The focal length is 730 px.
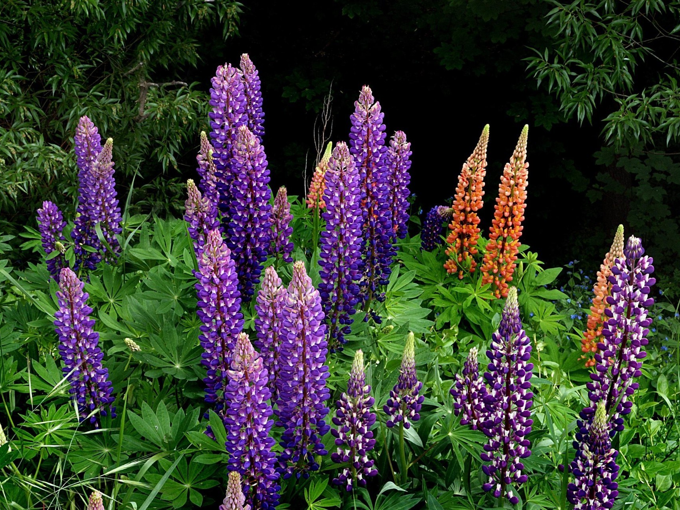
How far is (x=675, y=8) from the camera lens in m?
6.19

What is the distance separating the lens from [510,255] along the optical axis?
4296 mm

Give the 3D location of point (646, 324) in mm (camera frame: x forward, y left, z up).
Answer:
(2796, -1174, -266)

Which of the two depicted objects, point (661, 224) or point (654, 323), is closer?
point (654, 323)

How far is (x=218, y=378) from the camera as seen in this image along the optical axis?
257cm

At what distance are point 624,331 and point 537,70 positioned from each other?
365 centimetres

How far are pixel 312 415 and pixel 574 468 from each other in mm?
936

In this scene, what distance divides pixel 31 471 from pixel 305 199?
235 cm

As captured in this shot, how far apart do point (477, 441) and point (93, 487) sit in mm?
1425

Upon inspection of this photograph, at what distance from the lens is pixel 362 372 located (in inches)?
92.8

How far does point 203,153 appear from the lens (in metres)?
3.43

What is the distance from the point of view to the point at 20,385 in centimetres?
296

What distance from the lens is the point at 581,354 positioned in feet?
13.4

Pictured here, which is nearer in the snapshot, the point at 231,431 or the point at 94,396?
the point at 231,431

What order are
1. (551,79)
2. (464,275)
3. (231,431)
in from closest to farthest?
(231,431) → (464,275) → (551,79)

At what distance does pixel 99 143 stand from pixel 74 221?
0.47 m

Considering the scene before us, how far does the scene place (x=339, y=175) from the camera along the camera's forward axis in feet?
9.82

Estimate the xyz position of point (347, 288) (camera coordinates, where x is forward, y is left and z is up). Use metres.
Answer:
(2.99, -0.03, -0.14)

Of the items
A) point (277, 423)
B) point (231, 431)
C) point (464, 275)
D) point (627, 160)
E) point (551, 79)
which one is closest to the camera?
point (231, 431)

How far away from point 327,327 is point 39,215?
2.04 meters

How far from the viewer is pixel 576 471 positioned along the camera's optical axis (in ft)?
8.28

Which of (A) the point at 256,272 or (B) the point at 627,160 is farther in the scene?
(B) the point at 627,160

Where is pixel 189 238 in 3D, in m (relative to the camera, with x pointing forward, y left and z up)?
(3.35, 0.69, 0.07)
